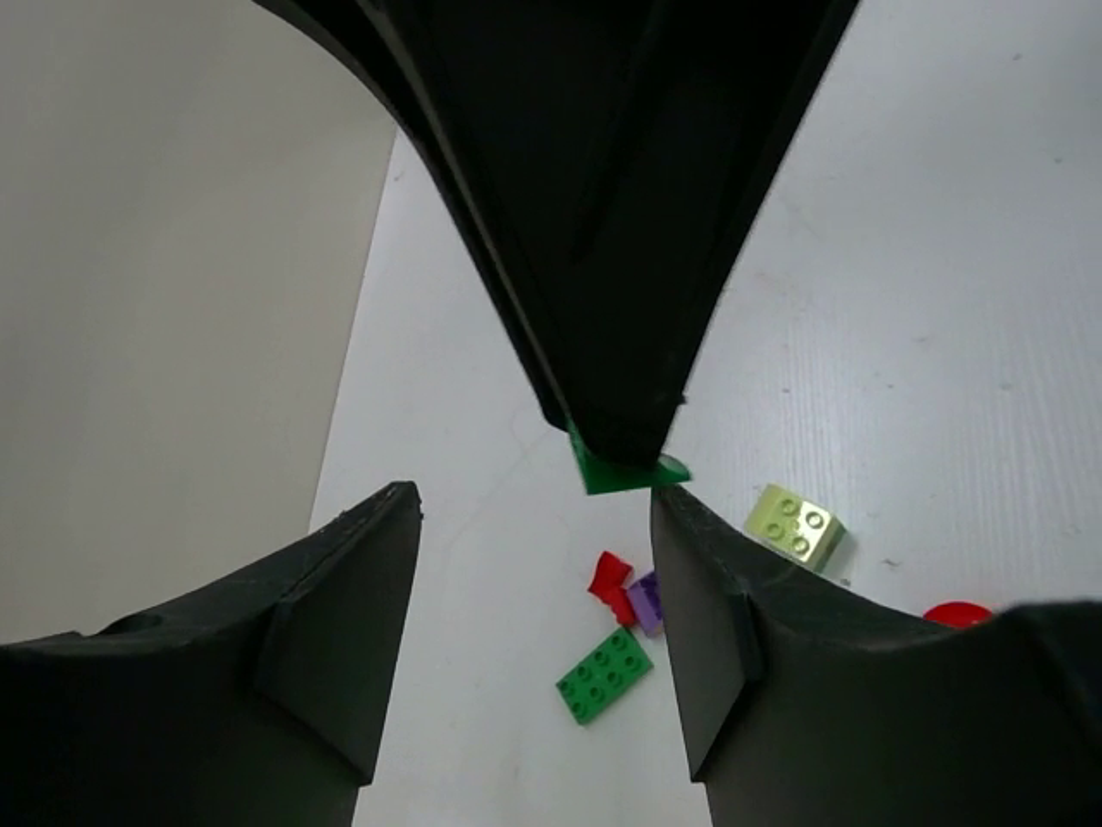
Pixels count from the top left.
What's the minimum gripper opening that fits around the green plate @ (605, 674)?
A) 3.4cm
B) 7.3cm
A
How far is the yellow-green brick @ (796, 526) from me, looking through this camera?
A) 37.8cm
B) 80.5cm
A
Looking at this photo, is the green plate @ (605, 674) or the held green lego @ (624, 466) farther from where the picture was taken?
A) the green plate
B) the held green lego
A
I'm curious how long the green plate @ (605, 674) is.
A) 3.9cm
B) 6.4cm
B
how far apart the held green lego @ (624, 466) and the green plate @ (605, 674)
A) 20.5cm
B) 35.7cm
B
